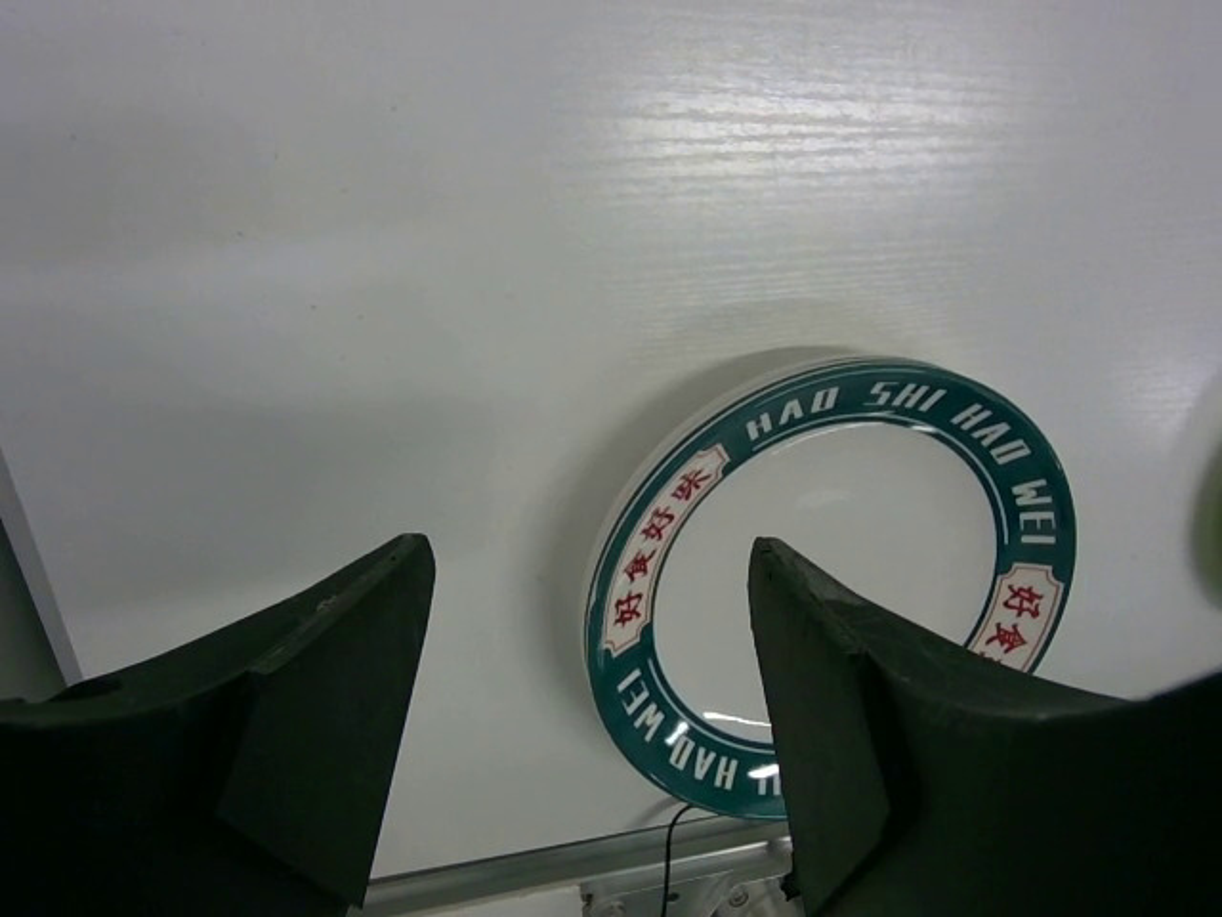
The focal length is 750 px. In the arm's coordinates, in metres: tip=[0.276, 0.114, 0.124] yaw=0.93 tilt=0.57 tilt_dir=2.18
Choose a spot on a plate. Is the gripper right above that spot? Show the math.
Plate: pixel (888, 467)
Spot straight below the gripper: (533, 406)
Error right in the picture ~ 0.132 m
Error up in the picture ~ -0.030 m
Picture right, in the arm's axes = (cos(yaw), sin(yaw)) = (cos(0.93), sin(0.93)) = (0.598, 0.802)
Picture up, in the arm's axes = (-sin(yaw), cos(yaw)) = (-0.802, 0.598)
Move = error right * picture right + error up * picture up = 0.132 * (0.598, 0.802) + (-0.030) * (-0.802, 0.598) = (0.103, 0.088) m
Target = tip + move = (0.276, 0.114) + (0.103, 0.088) = (0.379, 0.202) m
Length of the move = sqrt(0.103**2 + 0.088**2) = 0.135 m
Lined up (within 0.02 m)? 0.135 >= 0.02, so no
